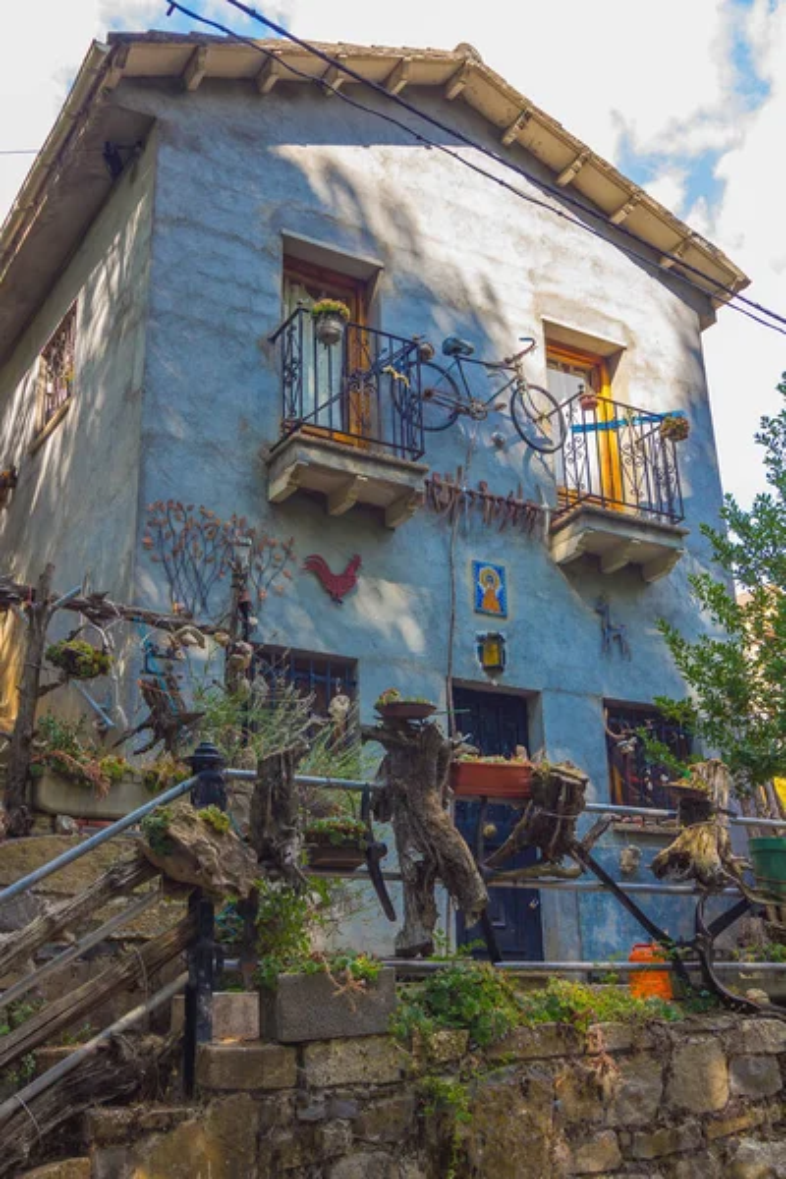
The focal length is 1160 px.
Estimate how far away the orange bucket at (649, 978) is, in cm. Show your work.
Opposite edges: (651, 943), (651, 999)
Real size ~ 27.9 cm
Size in pixels = 999 - 943 = 56 px
Distance = focal length * real size / size in pixels = 1160 * 27.9 / 56 = 577.9 cm
